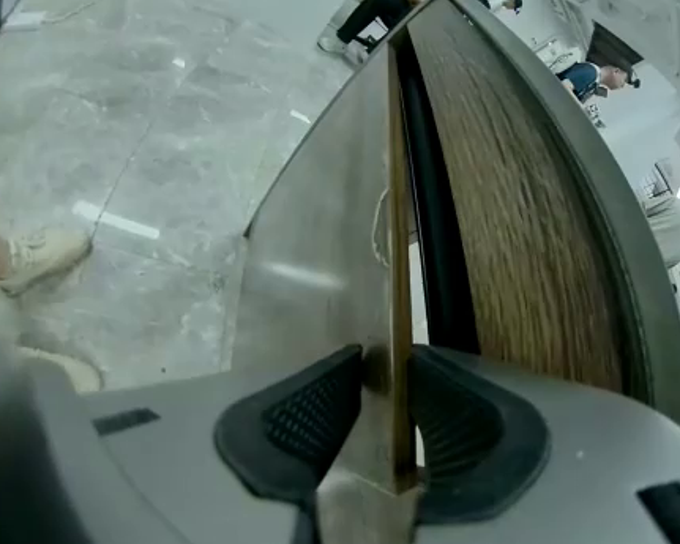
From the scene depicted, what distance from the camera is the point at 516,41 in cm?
6.4

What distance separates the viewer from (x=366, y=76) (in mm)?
201

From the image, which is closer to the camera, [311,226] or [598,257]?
[598,257]

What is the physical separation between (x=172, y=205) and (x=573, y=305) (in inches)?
33.88

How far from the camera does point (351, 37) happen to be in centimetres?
114.1

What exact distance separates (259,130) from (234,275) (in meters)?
0.59

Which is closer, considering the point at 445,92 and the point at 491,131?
the point at 491,131

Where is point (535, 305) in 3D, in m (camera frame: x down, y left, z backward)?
(0.014, -0.066, -0.065)

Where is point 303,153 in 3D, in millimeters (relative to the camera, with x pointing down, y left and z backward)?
(-177, 60, -337)

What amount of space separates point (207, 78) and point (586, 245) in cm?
124.1

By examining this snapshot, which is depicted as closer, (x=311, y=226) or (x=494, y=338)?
(x=494, y=338)

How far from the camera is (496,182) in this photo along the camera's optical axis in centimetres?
8.1

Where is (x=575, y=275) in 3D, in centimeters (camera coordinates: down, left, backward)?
(0.4, -7.4, -5.4)

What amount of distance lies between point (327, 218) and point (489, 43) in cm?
16.9

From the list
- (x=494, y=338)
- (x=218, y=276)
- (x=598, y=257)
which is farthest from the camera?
(x=218, y=276)

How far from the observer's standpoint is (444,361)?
0.09 m

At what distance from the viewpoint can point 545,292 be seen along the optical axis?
0.06 metres

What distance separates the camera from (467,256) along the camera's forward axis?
0.302 feet

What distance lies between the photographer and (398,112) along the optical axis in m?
0.15

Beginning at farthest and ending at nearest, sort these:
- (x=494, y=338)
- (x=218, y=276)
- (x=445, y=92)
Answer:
(x=218, y=276), (x=445, y=92), (x=494, y=338)

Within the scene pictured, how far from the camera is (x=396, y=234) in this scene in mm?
127

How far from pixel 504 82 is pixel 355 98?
0.568ft

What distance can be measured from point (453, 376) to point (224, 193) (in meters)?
0.84
